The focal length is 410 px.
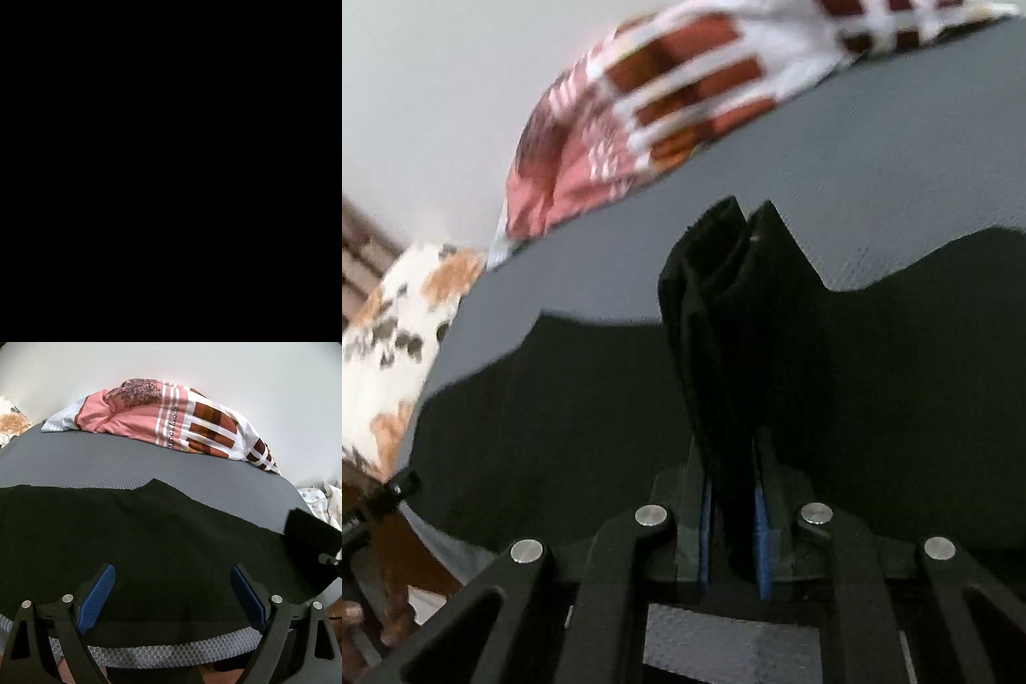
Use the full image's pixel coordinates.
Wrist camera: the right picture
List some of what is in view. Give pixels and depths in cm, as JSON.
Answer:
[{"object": "pants", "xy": [928, 379], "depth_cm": 15.8}]

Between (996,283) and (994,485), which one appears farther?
(996,283)

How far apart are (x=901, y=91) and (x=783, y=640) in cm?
42.9

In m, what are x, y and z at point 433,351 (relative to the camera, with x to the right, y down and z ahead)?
(-0.552, 0.025, 0.768)

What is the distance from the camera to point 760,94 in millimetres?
406

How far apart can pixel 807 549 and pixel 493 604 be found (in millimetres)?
62

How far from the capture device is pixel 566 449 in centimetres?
29.4

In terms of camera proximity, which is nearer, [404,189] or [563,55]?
[563,55]

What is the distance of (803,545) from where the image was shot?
0.073m

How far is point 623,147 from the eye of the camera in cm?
48.4

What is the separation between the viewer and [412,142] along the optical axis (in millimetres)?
719

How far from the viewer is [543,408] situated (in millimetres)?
341

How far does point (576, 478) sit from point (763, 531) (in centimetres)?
22.2

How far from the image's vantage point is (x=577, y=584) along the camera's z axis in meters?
0.066

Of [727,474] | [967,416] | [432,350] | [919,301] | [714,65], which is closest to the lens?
[727,474]

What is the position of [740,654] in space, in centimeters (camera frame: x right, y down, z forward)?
(2.1, 14.4, 14.3)

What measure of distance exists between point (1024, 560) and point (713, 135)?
0.492m

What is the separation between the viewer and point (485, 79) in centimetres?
58.0
